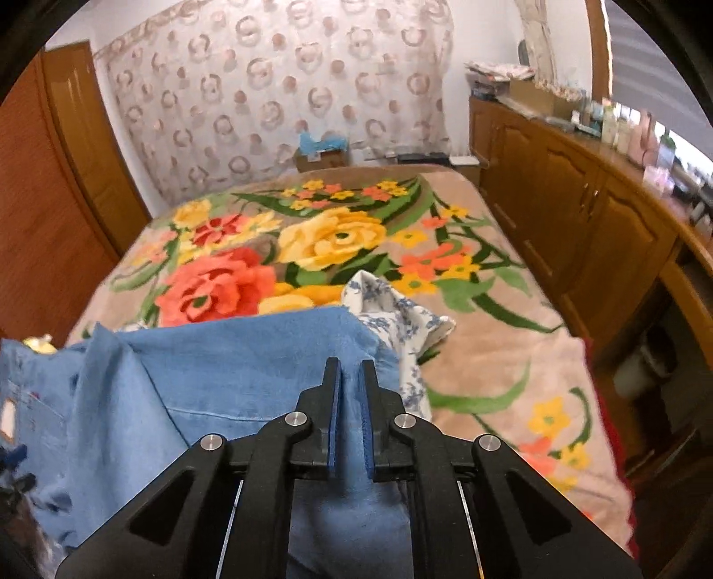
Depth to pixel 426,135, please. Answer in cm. Roughly 149.8 centimeters.
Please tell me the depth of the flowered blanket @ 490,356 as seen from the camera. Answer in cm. Roughly 43.7 centimeters.
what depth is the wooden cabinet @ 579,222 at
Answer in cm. Roughly 74.9 centimeters.
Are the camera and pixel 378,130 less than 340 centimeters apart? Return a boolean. True
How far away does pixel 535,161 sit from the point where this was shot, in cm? Roughly 92.9 centimeters.
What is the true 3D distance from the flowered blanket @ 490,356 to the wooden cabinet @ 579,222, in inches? Roughly 31.6 inches.
